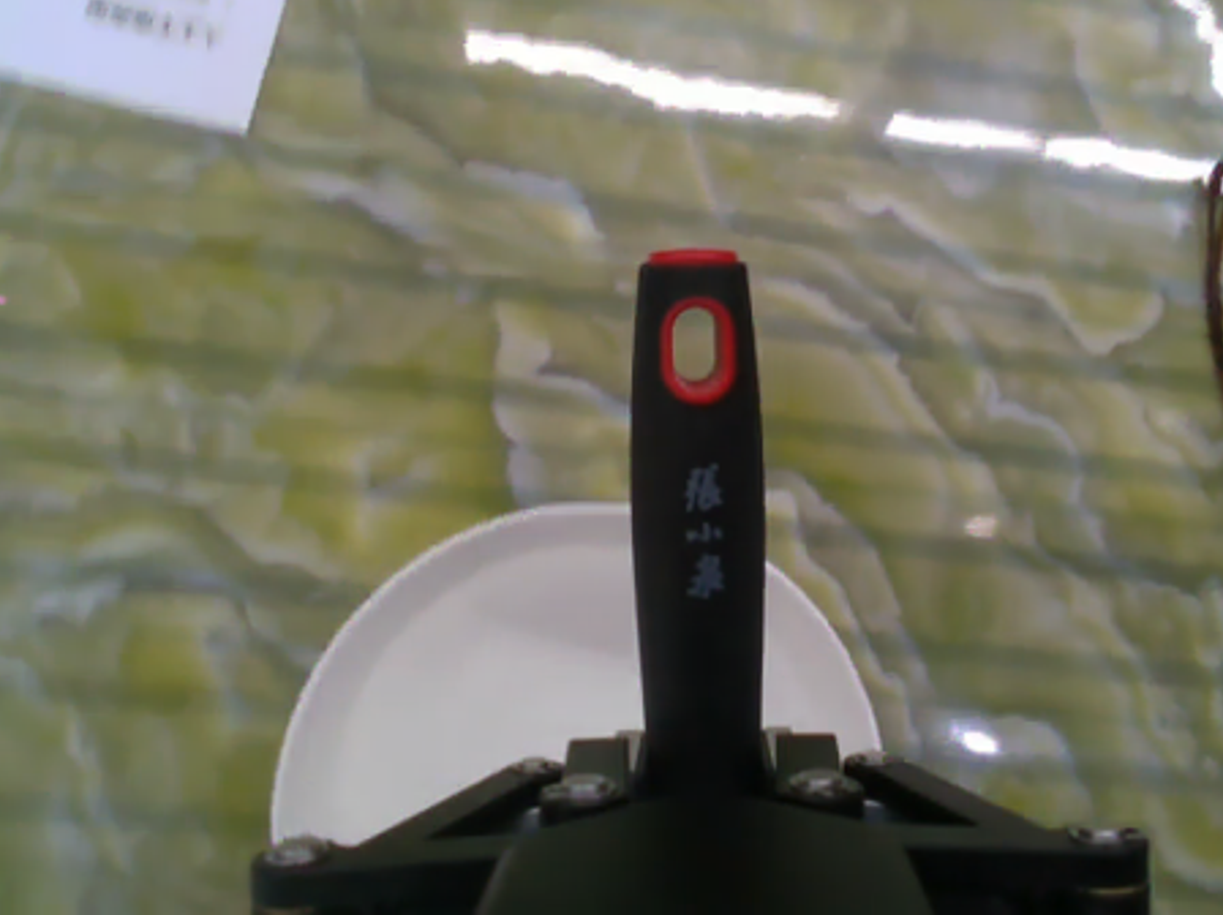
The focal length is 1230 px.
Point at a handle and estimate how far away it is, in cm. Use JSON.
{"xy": [698, 415], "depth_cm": 14.7}
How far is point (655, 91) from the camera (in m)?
0.493
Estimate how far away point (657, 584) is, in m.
0.150
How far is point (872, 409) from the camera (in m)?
0.489
